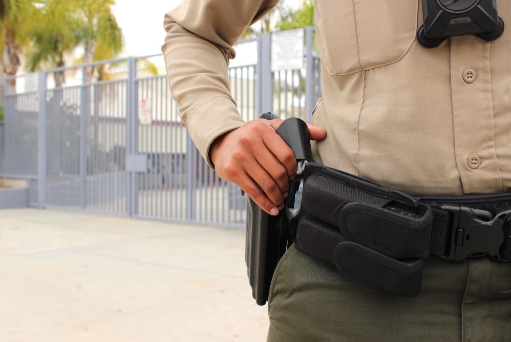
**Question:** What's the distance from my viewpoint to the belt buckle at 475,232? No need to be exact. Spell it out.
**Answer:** eighty-eight centimetres

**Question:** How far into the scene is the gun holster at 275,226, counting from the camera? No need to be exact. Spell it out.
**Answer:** one hundred three centimetres

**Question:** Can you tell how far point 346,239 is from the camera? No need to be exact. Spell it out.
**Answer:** ninety-one centimetres

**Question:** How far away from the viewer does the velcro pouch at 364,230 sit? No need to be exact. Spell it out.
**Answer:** eighty-nine centimetres

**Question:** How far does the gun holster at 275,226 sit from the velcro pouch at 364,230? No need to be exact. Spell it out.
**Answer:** seventeen centimetres

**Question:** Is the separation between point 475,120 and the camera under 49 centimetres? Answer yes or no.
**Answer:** no

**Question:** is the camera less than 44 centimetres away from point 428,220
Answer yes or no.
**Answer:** no

